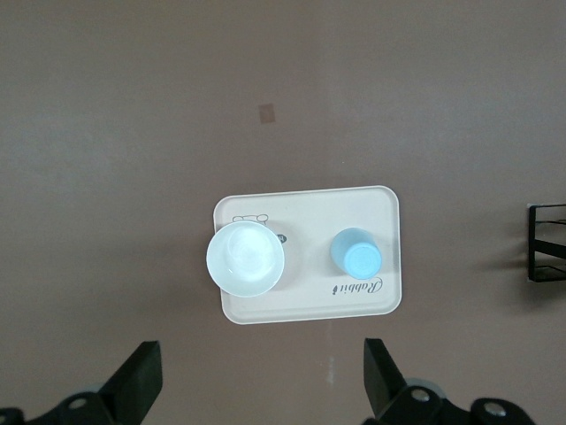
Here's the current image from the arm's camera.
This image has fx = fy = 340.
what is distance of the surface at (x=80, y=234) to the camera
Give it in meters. about 0.574 meters
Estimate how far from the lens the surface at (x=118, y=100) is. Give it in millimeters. about 550 millimeters
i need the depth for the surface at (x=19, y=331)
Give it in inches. about 23.3 inches
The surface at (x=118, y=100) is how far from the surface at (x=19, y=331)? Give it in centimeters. about 43.4 centimeters
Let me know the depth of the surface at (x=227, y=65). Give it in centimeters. about 54.5 centimeters
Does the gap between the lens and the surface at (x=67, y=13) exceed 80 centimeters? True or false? false
